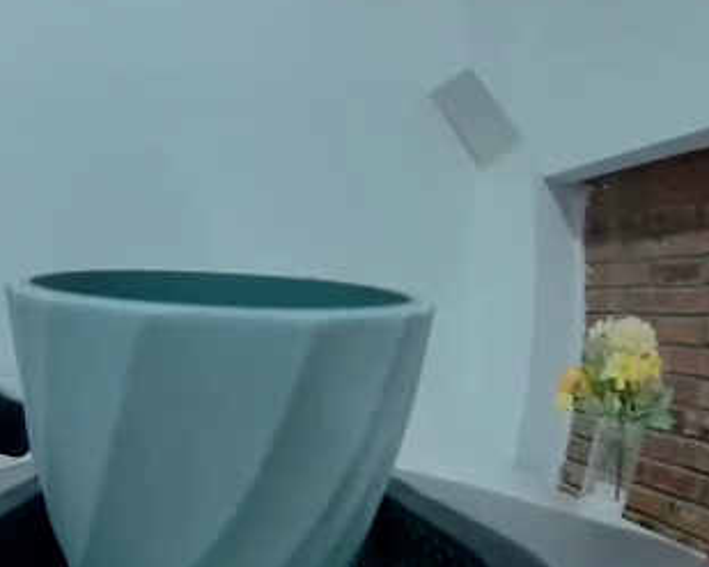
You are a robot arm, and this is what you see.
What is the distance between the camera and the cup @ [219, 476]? 4.9 centimeters
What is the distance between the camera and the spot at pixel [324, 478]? 6.0 centimeters
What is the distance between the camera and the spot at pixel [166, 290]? 9.0 centimeters
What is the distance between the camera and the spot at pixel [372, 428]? 6.5 centimeters
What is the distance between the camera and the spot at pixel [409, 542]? 7.9 centimeters
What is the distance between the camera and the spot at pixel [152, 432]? 4.4 centimeters
